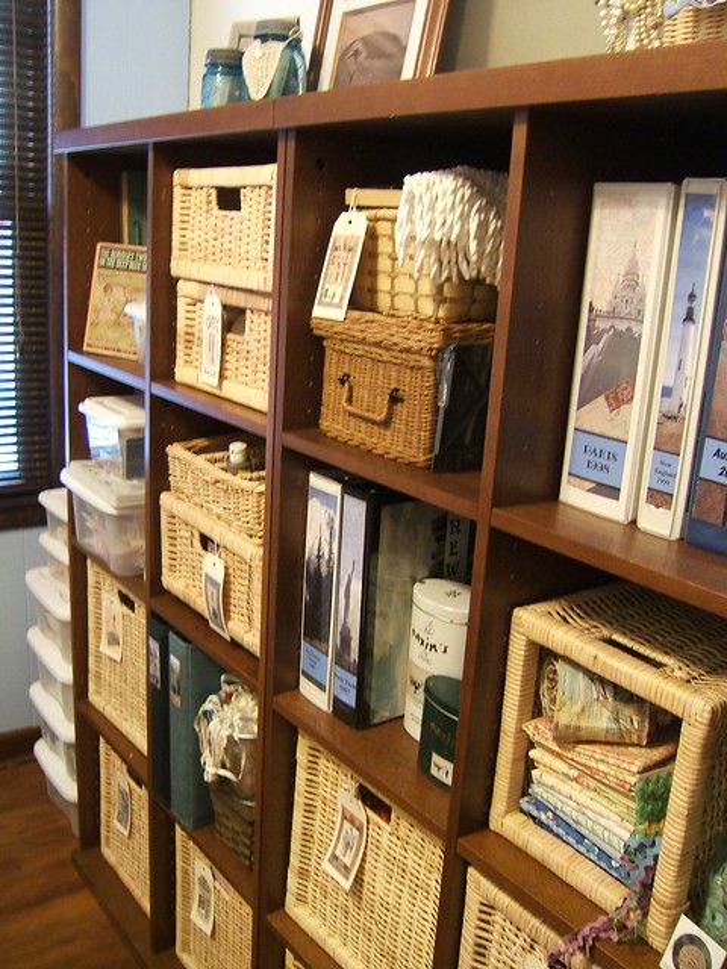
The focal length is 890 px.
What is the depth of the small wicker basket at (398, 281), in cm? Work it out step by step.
Opposite edges: (351, 296), (497, 296)
True size ≈ 18.8 cm
Size in the image = 497 - 351 = 146 px
Depth = focal length * true size / size in the image = 890 * 18.8 / 146 = 114.6 cm
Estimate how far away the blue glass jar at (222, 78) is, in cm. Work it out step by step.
Opposite edges: (221, 48), (221, 106)
True size ≈ 11.0 cm
Size in the image = 106 - 48 = 58 px
Depth = focal length * true size / size in the image = 890 * 11.0 / 58 = 168.8 cm
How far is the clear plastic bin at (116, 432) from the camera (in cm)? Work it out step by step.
Opposite edges: (126, 396), (127, 479)
True size ≈ 17.4 cm
Size in the image = sqrt((127 - 126)^2 + (479 - 396)^2) = 83 px
Depth = focal length * true size / size in the image = 890 * 17.4 / 83 = 186.6 cm
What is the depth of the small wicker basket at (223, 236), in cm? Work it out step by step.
Opposite edges: (223, 167), (223, 287)
True size ≈ 19.3 cm
Size in the image = 287 - 167 = 120 px
Depth = focal length * true size / size in the image = 890 * 19.3 / 120 = 143.1 cm
